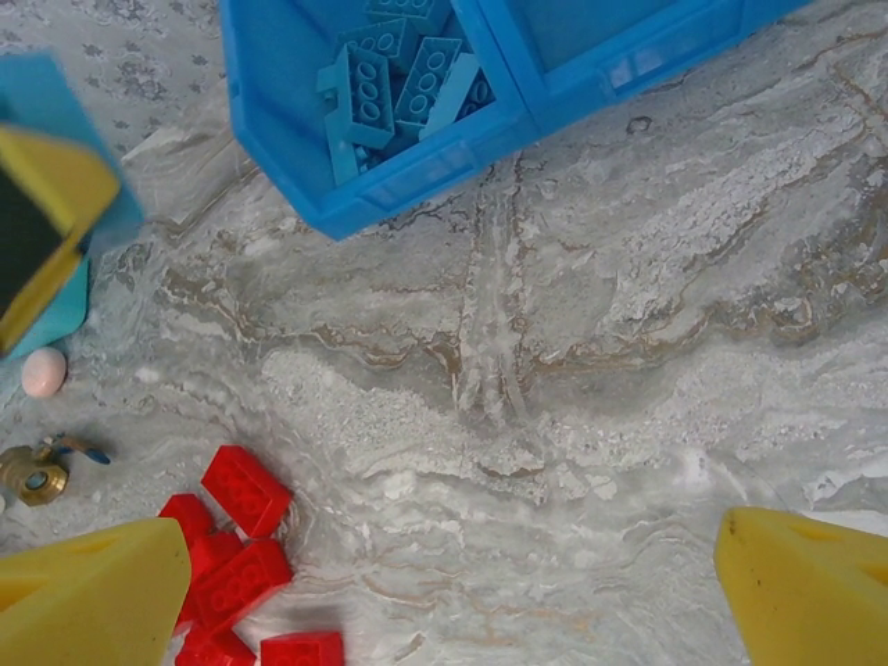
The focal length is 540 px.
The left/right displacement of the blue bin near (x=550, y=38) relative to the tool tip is 6.8 centimetres to the right.
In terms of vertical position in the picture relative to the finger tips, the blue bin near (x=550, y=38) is further up.
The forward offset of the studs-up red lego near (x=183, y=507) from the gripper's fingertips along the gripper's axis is 23.1 centimetres.
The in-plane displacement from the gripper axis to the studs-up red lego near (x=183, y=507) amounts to 19.0 centimetres to the left and 20.8 centimetres down.
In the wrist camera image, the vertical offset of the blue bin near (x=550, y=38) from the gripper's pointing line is 9.7 centimetres up.
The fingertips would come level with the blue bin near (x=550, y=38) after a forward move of 33.0 centimetres.
